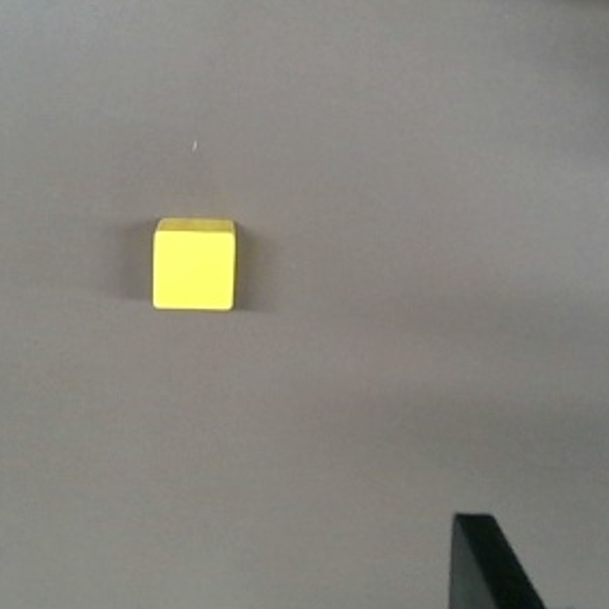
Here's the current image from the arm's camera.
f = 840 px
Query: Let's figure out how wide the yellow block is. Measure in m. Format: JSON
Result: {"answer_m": 0.052}
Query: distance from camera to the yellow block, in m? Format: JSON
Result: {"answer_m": 0.517}
